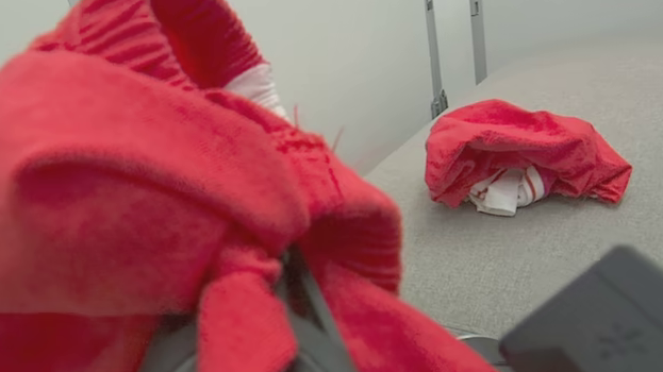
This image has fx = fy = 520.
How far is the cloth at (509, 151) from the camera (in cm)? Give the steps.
True size: about 18.0 cm
Opposite edges: (427, 154), (612, 149)
Size in the image = sqrt((612 - 427)^2 + (154 - 149)^2) = 185 px
Distance = focal length * true size / size in the image = 520 * 18.0 / 185 = 50.6 cm
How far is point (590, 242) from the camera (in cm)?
45.0
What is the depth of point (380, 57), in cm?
127.1
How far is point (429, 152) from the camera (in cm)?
50.8
